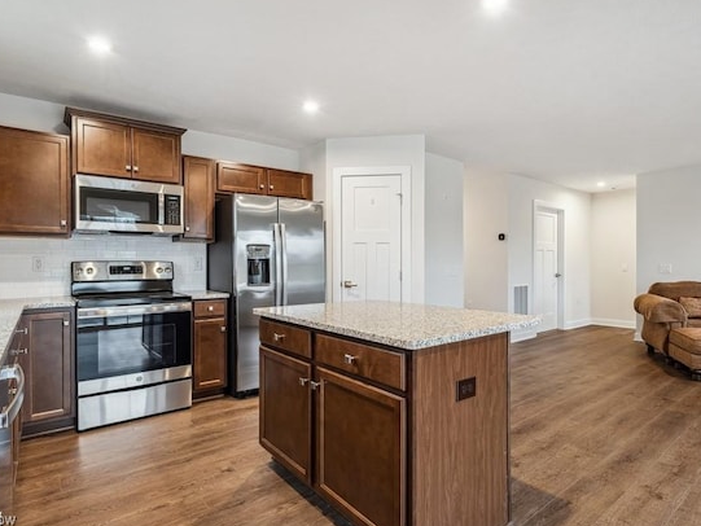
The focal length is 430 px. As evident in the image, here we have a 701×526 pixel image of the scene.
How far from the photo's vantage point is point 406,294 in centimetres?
429

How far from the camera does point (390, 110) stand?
356 centimetres

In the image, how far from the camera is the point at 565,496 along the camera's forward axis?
2.19m

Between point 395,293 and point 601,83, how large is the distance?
2424 millimetres

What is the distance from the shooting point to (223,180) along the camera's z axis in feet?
13.2

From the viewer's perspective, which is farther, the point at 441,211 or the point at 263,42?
the point at 441,211

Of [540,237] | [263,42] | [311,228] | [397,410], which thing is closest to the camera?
[397,410]

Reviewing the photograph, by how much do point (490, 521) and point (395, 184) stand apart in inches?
121

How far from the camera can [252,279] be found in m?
3.81

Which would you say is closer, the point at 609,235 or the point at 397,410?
the point at 397,410

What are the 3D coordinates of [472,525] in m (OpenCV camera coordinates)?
(0.49, 1.05, 1.75)

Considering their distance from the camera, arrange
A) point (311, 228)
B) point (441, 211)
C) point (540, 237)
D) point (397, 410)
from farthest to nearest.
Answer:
1. point (540, 237)
2. point (441, 211)
3. point (311, 228)
4. point (397, 410)

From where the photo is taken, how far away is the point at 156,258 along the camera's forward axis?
3.91m

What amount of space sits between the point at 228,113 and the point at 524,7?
2.45 m

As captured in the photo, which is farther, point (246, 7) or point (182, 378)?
point (182, 378)

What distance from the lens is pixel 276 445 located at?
2.41 m

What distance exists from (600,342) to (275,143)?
5.24 metres

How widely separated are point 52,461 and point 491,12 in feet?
11.5

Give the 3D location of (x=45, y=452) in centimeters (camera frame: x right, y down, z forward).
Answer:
(-188, 117, 273)

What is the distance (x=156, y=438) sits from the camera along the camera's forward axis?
2.94 metres

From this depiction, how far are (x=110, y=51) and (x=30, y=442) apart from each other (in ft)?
8.33

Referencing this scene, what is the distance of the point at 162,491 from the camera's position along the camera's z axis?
2.28 meters

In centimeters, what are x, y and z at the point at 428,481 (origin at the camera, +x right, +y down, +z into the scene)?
(29, 80, 160)
